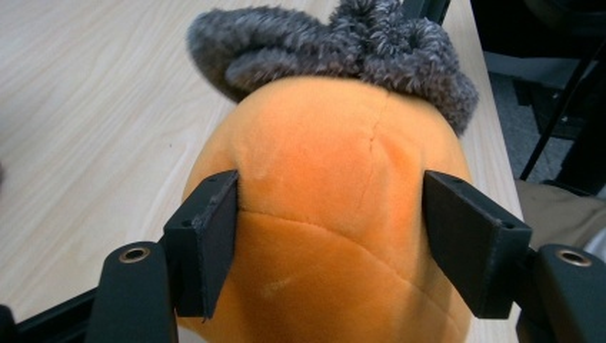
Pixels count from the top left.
The distance between the lens and the spot at pixel <17, 217> is 189 millimetres.
The photo places the spot at pixel <172, 179> at a depth of 207 millimetres.
The camera's distance to the spot at pixel <548, 72> is greater than its distance to the spot at pixel <355, 143> by 1131 millimetres.
